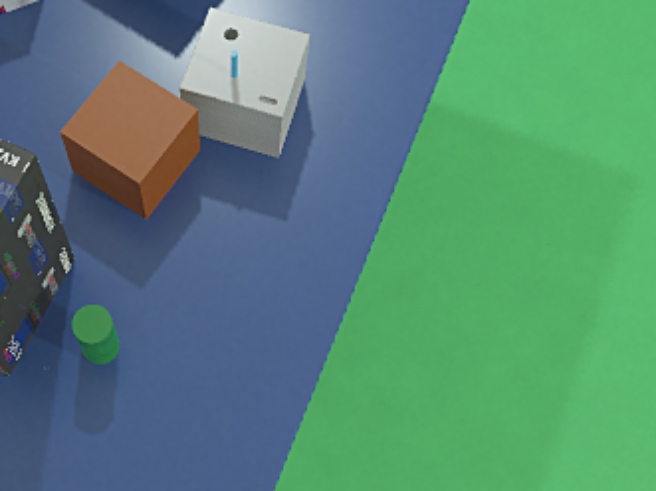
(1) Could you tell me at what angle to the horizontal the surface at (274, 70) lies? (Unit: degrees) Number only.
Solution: 0
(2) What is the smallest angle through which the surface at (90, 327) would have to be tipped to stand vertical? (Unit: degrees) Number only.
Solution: 89
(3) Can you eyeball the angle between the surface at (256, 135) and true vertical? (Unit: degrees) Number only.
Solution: 0
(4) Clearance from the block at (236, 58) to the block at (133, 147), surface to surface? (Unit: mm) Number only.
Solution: 5
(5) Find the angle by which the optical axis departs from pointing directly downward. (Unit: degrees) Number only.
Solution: 20
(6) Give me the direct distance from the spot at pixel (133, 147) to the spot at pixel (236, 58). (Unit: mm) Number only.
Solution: 80
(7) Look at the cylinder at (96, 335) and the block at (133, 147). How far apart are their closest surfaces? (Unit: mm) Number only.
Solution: 73
